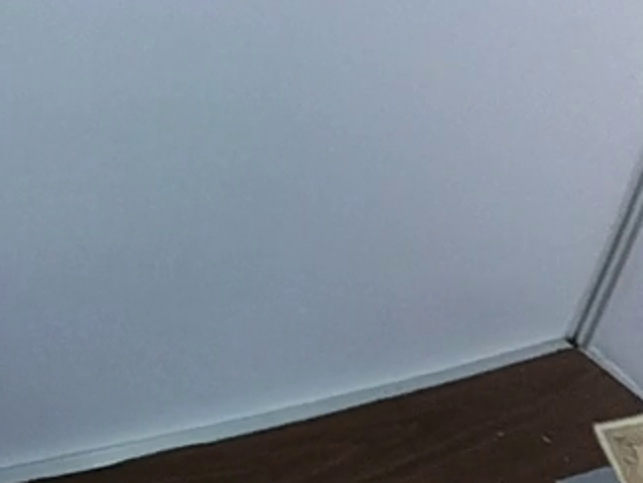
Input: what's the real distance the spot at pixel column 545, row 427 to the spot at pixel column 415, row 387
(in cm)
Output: About 16.3 centimeters.
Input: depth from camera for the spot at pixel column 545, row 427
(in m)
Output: About 0.742 meters.
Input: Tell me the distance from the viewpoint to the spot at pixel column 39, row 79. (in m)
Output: 0.424 meters from the camera.
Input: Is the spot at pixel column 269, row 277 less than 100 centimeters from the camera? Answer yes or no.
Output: Yes.
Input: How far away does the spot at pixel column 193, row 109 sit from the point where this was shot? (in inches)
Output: 19.4 inches or so.
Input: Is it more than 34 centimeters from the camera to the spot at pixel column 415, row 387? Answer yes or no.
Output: Yes.
